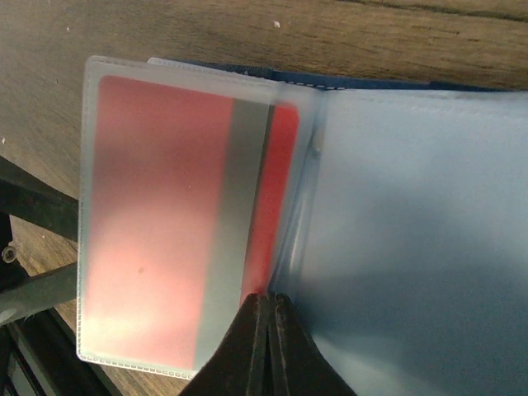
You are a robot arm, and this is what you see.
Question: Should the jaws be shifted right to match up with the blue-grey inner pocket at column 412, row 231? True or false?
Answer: true

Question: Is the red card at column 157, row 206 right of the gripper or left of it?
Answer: left

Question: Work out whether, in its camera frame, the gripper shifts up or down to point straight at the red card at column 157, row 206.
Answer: Up, in the image.

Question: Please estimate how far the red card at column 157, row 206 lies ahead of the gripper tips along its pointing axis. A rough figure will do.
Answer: Something like 0.01 metres.

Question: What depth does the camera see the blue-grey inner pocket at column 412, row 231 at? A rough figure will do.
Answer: Estimated at 0.07 metres.

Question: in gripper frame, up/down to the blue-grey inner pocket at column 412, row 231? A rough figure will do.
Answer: A correction of 0.03 metres up.

